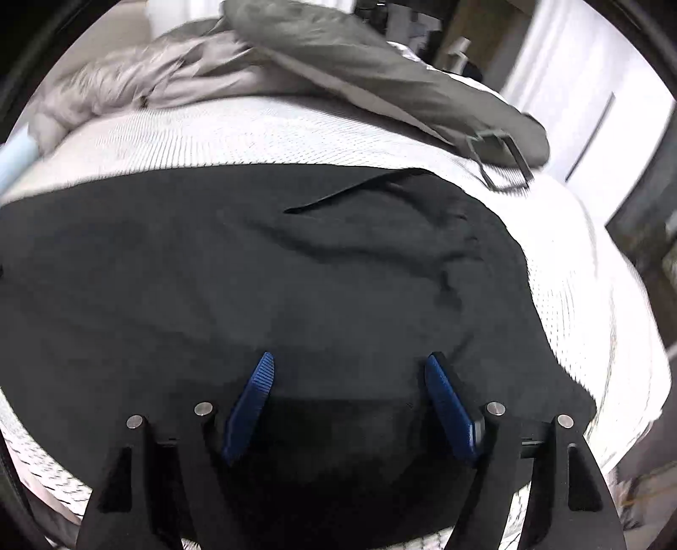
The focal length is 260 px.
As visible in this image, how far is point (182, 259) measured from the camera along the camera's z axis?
0.499 ft

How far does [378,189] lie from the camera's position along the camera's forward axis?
0.206m

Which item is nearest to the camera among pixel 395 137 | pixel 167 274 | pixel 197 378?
pixel 197 378

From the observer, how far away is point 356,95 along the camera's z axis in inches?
18.61

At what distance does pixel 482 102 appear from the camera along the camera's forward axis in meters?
0.431

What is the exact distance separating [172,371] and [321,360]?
0.262 feet

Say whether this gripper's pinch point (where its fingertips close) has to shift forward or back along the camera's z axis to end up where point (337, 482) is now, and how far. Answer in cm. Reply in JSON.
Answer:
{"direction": "back", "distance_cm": 3.9}

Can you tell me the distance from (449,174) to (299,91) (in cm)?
48.0

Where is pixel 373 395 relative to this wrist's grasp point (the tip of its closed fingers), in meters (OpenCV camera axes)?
(0.012, 0.016, -0.012)

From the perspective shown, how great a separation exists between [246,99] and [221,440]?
74.4 centimetres

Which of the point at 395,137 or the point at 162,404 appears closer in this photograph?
the point at 162,404

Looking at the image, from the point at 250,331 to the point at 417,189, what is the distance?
170 millimetres

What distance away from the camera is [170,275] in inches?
5.65

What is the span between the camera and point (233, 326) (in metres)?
0.131

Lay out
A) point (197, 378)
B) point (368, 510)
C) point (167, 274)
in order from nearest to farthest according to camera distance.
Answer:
point (368, 510) → point (197, 378) → point (167, 274)

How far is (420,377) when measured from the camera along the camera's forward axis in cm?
12.4

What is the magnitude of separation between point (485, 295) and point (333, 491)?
0.149m

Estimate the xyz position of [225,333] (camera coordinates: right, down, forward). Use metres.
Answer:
(-0.065, 0.026, 0.128)

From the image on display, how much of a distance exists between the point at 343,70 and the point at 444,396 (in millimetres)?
587

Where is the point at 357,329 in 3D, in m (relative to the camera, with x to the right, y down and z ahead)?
(0.006, 0.024, 0.140)

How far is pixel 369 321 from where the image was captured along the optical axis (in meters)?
0.144

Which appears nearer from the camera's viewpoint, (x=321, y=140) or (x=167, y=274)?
(x=167, y=274)

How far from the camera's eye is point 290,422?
105 mm

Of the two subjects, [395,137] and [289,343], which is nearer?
[289,343]

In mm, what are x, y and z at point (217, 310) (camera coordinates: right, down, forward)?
(-73, 14, 135)

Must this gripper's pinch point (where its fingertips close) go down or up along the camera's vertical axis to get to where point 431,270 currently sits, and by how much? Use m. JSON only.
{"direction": "up", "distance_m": 0.047}

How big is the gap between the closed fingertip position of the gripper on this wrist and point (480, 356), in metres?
0.077
